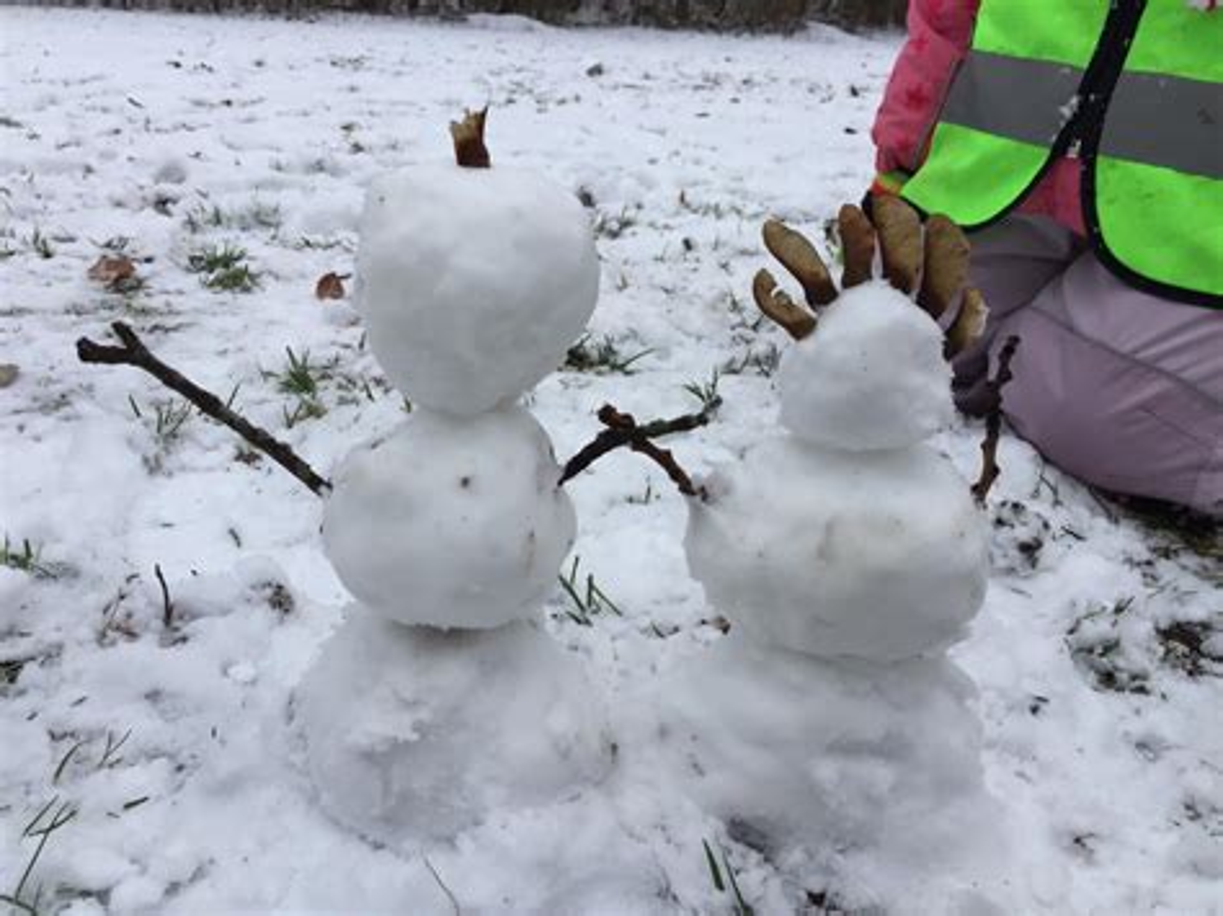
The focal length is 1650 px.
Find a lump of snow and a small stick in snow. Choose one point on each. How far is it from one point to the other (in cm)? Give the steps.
Lump of snow: pixel (829, 752), depth ~ 66.2 cm
Small stick in snow: pixel (199, 401), depth ~ 63.8 cm
Offset across the image ~ 28.3 cm
Depth offset = 66.2 - 63.8 = 2.4 cm
Total distance = sqrt(offset across the image**2 + depth offset**2) = sqrt(28.3**2 + 2.4**2) = 28.4 cm
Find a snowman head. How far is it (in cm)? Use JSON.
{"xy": [473, 277], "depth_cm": 59.8}
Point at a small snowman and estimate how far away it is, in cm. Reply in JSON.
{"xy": [455, 514], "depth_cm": 62.2}
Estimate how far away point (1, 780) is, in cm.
70.0
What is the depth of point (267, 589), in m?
0.838
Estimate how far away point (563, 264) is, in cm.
61.4
